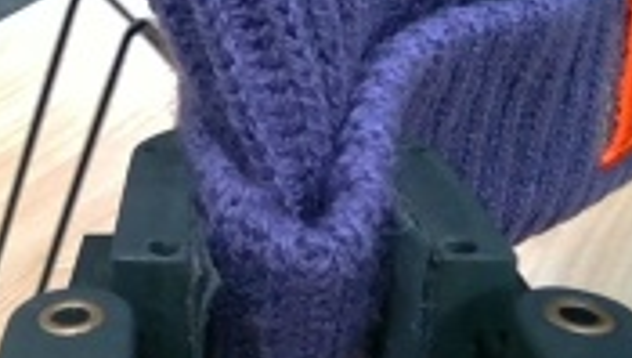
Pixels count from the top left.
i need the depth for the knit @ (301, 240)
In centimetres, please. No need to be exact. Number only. 8
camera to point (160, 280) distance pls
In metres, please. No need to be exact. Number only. 0.07
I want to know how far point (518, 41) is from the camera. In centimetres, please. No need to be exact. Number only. 10
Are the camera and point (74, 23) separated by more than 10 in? Yes.
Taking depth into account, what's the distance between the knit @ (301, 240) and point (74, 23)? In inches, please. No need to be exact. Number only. 17
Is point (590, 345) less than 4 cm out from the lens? No.
